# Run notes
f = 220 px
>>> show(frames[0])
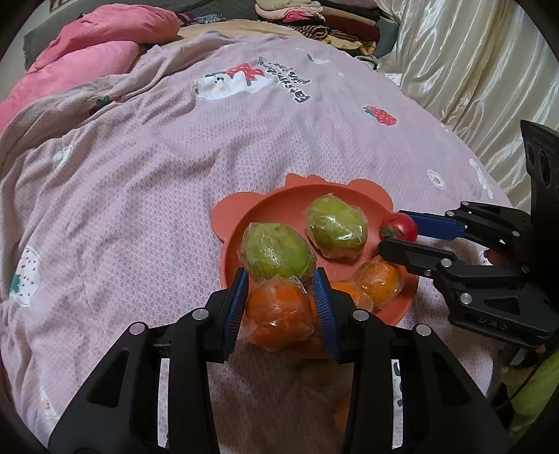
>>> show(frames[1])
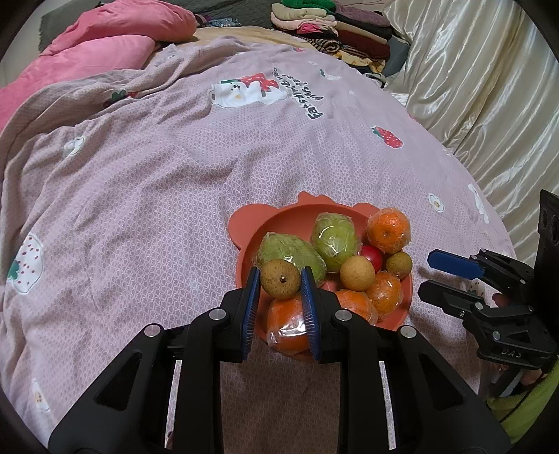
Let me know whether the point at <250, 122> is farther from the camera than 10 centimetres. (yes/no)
yes
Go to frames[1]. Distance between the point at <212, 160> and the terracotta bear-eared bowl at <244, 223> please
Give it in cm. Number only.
7.0
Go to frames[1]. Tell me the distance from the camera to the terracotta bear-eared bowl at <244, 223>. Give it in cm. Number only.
16.5
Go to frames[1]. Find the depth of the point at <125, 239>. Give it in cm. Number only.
13.6
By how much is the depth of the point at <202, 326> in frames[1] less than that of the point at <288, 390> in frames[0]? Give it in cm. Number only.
3.8
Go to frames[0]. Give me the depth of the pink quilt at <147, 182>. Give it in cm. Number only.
15.8
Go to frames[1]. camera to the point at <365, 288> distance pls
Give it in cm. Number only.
14.2
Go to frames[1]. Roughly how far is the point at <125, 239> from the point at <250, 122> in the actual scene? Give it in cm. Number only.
20.0
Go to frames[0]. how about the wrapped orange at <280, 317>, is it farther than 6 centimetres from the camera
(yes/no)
yes
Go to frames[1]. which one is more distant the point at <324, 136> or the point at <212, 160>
point at <324, 136>
